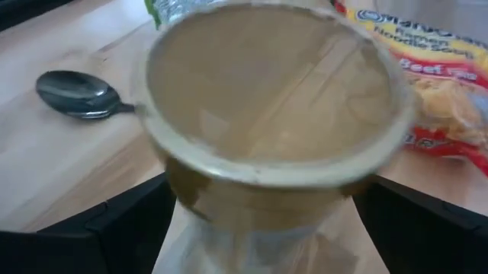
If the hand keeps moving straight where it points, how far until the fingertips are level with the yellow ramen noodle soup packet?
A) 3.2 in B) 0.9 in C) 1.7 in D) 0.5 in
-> A) 3.2 in
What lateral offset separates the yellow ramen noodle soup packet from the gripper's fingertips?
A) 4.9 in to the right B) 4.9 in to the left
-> A) 4.9 in to the right
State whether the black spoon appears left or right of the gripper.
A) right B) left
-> B) left
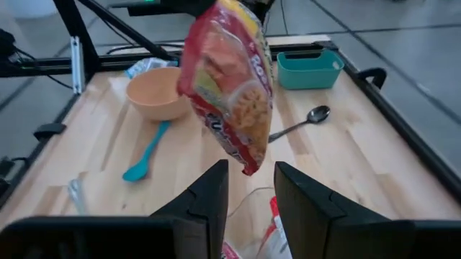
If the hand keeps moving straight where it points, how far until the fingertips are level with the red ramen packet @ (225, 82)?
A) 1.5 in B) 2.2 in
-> A) 1.5 in
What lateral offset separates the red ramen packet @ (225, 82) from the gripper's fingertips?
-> 0.5 in to the left.
